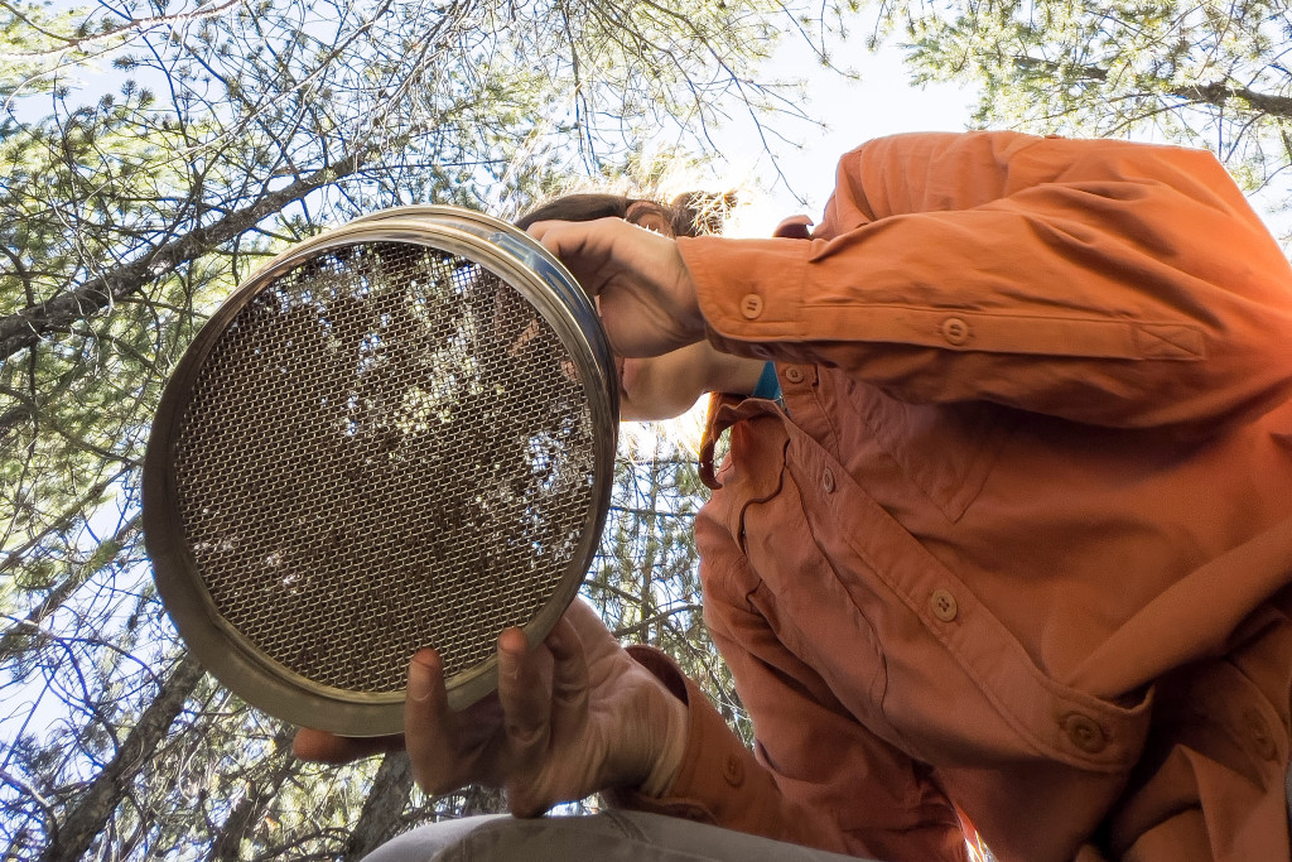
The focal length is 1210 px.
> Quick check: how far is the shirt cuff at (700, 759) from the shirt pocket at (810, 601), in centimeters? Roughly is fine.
10
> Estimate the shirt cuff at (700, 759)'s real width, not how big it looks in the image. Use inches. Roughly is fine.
4
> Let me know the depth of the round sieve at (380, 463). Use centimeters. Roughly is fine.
44
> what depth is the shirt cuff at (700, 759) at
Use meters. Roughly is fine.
0.61
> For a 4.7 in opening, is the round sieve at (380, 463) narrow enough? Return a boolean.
False
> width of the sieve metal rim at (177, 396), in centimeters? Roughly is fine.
20
